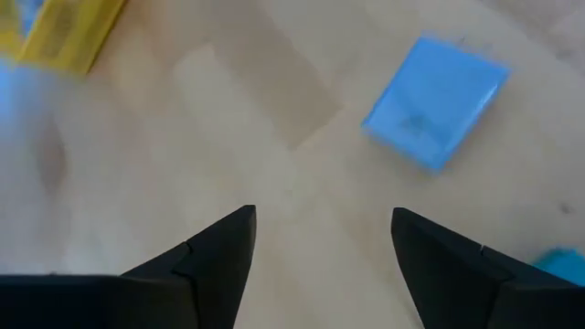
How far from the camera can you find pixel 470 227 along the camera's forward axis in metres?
0.15

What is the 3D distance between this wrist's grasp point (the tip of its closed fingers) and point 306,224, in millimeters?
76

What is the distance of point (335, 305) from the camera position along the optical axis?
0.555 feet

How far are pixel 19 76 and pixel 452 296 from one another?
1.608 feet

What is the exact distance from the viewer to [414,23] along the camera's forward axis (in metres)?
0.17

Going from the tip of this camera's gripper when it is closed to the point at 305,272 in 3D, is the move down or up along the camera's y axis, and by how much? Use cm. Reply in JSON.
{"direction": "down", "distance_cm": 4.5}

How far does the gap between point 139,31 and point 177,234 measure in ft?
0.65

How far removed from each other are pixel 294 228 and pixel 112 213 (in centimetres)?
17.3

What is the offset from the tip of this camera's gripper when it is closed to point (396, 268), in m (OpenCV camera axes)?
(0.045, 0.035, 0.050)

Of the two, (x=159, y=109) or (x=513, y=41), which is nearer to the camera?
(x=513, y=41)

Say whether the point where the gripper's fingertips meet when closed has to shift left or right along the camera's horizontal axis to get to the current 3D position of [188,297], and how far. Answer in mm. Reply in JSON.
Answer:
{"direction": "left", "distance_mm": 30}

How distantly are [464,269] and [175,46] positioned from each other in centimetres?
26.9

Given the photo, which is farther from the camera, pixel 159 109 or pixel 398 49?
pixel 159 109

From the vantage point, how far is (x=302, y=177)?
18.9 cm

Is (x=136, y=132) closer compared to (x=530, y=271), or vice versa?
(x=530, y=271)

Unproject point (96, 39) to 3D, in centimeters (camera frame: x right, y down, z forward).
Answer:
(-19.4, -12.4, 28.5)

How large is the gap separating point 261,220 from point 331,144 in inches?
2.66

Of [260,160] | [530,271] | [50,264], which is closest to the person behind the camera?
[530,271]

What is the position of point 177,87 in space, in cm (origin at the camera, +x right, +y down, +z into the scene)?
(-9.8, -6.7, 24.7)

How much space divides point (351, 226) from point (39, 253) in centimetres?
31.1

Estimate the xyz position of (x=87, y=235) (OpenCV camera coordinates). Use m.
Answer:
(-0.187, 0.061, 0.264)

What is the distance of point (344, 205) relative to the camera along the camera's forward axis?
0.578 feet

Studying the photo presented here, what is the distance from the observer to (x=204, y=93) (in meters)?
0.23

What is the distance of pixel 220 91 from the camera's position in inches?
8.94

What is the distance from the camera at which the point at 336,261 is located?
173mm

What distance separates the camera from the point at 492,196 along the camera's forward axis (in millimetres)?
147

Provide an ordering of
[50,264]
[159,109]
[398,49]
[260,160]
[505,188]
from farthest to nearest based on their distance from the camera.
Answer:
1. [50,264]
2. [159,109]
3. [260,160]
4. [398,49]
5. [505,188]
